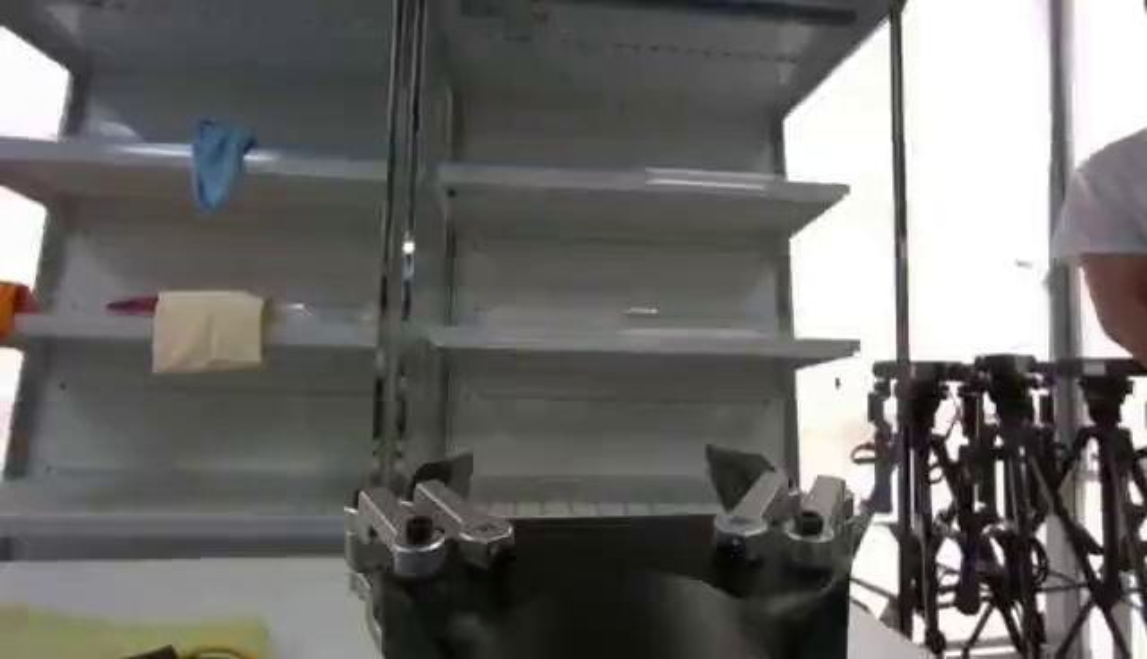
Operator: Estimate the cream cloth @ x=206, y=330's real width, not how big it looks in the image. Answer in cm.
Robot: 19.7 centimetres
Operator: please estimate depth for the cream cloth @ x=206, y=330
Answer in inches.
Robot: 44.0 inches
